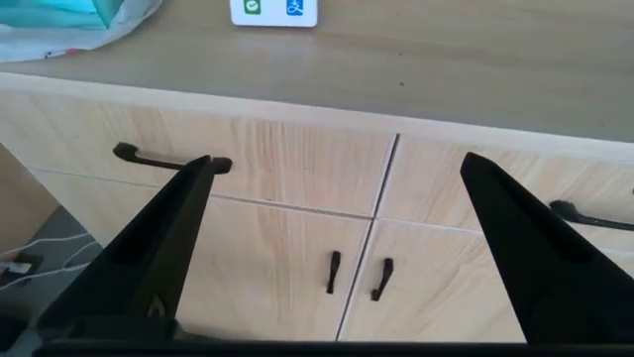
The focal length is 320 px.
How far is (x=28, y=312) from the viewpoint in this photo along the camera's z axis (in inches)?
39.95

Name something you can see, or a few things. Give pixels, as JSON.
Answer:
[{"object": "black drawer handle", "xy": [126, 152]}]

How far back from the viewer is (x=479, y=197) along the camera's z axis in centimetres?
11.3
